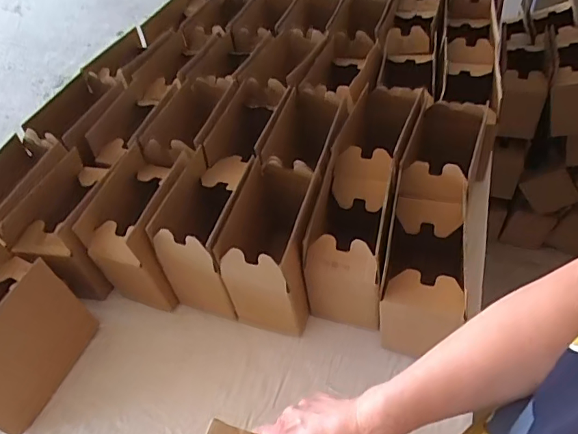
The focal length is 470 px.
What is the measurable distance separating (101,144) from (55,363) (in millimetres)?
400

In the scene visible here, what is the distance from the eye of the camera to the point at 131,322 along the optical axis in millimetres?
781

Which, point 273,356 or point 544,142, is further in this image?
point 544,142

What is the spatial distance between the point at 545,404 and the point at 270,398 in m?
0.42

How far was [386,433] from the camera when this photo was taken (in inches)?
15.52

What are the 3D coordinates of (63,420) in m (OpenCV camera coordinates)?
(-0.322, 0.291, 0.672)

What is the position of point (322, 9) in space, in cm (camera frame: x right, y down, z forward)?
(8.9, -55.0, 124.7)

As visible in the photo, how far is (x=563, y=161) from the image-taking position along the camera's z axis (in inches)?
52.36

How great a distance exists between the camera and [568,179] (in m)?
1.37

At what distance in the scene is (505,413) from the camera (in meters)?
0.40

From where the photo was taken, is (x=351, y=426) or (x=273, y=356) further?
(x=273, y=356)

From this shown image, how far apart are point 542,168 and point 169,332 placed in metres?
1.14

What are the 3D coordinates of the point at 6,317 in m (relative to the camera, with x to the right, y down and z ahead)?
(-0.384, 0.137, 0.641)

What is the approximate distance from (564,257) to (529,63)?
2.349 ft

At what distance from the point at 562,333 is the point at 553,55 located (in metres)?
1.14

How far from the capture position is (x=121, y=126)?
930 mm

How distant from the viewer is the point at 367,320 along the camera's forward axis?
690mm

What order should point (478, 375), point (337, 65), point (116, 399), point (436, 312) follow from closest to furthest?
1. point (478, 375)
2. point (436, 312)
3. point (116, 399)
4. point (337, 65)

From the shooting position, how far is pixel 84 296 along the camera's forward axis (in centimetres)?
79.7

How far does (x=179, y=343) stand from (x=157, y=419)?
0.385ft

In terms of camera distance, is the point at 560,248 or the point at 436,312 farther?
the point at 560,248

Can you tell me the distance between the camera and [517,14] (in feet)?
4.96

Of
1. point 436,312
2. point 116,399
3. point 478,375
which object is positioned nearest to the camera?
point 478,375
